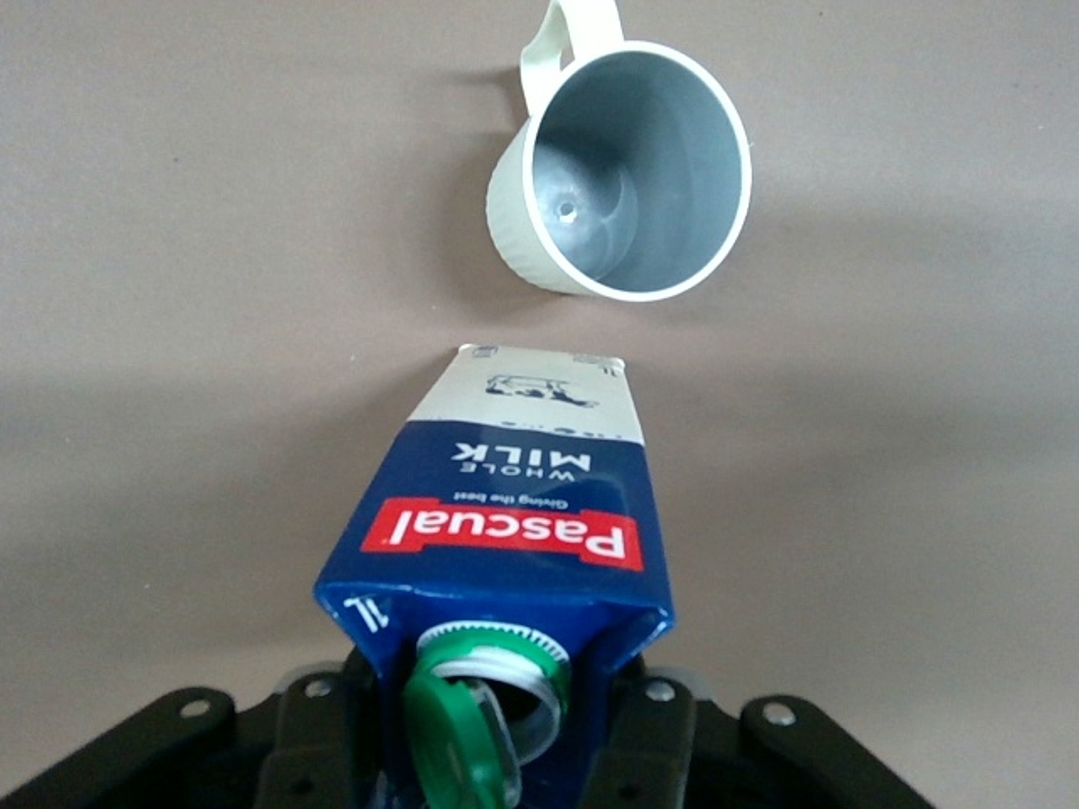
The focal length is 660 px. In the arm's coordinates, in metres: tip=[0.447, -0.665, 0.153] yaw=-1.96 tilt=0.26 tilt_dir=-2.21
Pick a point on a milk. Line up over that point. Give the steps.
Milk: pixel (506, 523)
Where the gripper would land: (503, 658)
Error right in the picture: about -0.002 m
Error up in the picture: about 0.041 m
Picture right, in the arm's axes = (cos(yaw), sin(yaw)) = (cos(-1.96), sin(-1.96)) = (-0.379, -0.925)
Picture up, in the arm's axes = (-sin(yaw), cos(yaw)) = (0.925, -0.379)
Move = error right * picture right + error up * picture up = -0.002 * (-0.379, -0.925) + 0.041 * (0.925, -0.379) = (0.039, -0.014) m
Goal = tip + move = (0.447, -0.665) + (0.039, -0.014) = (0.486, -0.679) m
Length of the move = sqrt(0.039^2 + (-0.014)^2) = 0.041 m
Lined up before moving (within 0.02 m)? 0.041 >= 0.02, so no
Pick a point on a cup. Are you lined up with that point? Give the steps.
Cup: pixel (616, 177)
Where the gripper would land: (503, 658)
Error right in the picture: about 0.084 m
Error up in the picture: about 0.148 m
Picture right, in the arm's axes = (cos(yaw), sin(yaw)) = (cos(-1.96), sin(-1.96)) = (-0.379, -0.925)
Picture up, in the arm's axes = (-sin(yaw), cos(yaw)) = (0.925, -0.379)
Move = error right * picture right + error up * picture up = 0.084 * (-0.379, -0.925) + 0.148 * (0.925, -0.379) = (0.105, -0.134) m
Goal = tip + move = (0.447, -0.665) + (0.105, -0.134) = (0.552, -0.799) m
Length of the move = sqrt(0.105^2 + (-0.134)^2) = 0.170 m
Lined up (within 0.02 m)? 0.170 >= 0.02, so no
